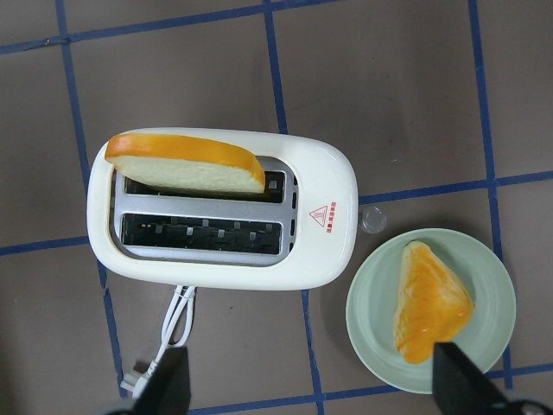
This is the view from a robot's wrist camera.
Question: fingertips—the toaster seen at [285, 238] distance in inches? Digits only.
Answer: 6.6

